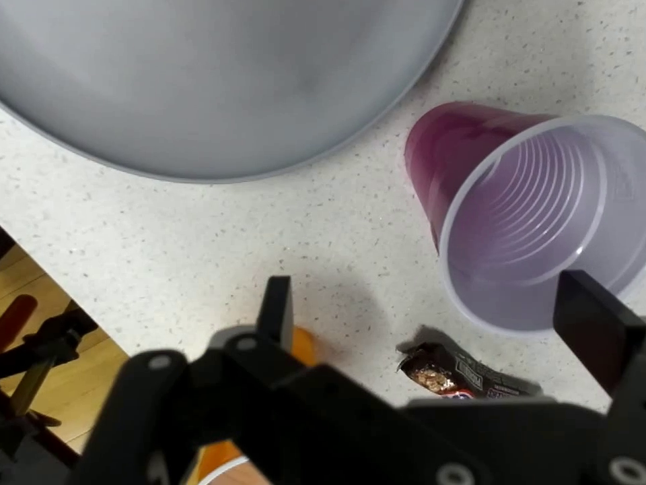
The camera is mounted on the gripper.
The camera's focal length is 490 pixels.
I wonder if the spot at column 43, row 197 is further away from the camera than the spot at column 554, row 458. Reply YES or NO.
YES

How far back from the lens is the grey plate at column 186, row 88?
25.2 cm

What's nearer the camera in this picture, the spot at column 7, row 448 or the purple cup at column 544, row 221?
the purple cup at column 544, row 221

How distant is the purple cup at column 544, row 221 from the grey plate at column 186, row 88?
19.2 cm

